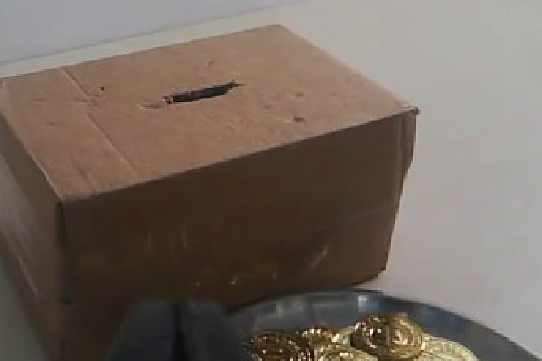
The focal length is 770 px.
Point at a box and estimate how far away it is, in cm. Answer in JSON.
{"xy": [229, 169], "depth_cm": 35.1}
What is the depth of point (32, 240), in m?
0.363
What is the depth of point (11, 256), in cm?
41.5
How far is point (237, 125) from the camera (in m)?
0.376
